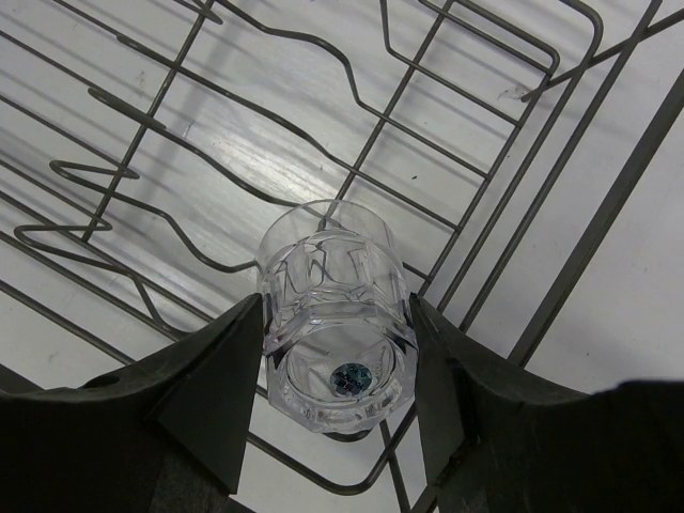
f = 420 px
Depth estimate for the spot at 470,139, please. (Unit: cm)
That's 23.3 cm.
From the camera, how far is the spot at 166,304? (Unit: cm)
The spot at 166,304 sits about 24.5 cm away.
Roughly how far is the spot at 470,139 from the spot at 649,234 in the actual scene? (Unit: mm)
Estimated: 114 mm.
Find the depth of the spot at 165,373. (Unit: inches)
I'd estimate 3.1 in.
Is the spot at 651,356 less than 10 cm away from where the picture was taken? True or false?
false
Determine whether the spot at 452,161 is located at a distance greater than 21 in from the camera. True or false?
false
